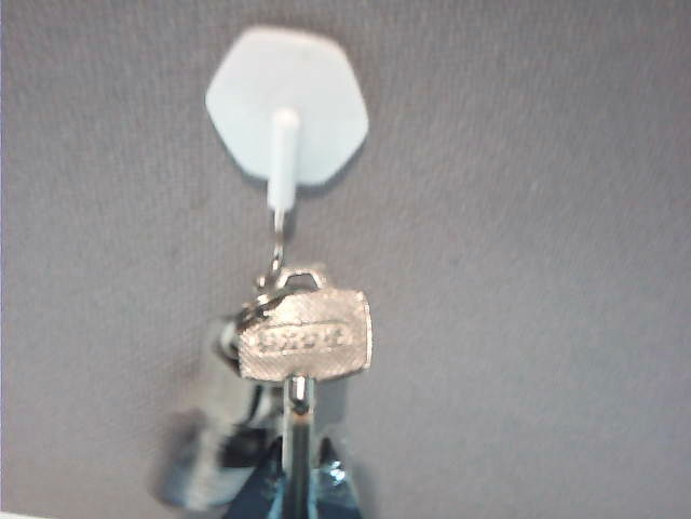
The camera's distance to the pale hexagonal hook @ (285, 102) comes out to 9.8 centimeters.
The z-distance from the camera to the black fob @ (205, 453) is 17.1 centimeters.
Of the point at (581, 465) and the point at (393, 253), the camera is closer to the point at (393, 253).
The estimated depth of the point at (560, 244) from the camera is 12.1 centimeters.
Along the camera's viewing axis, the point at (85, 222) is 12.3 centimeters out.
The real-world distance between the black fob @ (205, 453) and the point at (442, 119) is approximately 13.7 centimeters.
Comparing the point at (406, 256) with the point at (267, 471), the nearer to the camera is the point at (267, 471).
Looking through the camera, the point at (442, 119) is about 10.2 centimeters away.
